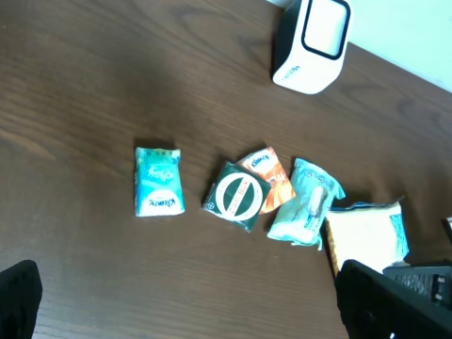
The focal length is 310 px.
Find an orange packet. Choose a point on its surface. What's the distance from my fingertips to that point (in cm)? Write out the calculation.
Where the fingertips would meet: at (183, 278), depth ≈ 9.5 cm
Orange packet: at (262, 163), depth ≈ 38.9 cm
Ahead = object depth - fingertip depth = 38.9 - 9.5 = 29.4 cm
Right of the fingertips ≈ 9.7 cm
Down from the fingertips ≈ -4.2 cm
Distance = sqrt(ahead^2 + right^2 + down^2) = sqrt(29.4^2 + 9.7^2 + (-4.2)^2) = 31.2 cm
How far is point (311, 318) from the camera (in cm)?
39.9
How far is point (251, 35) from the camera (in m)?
0.47
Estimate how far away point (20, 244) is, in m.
0.30
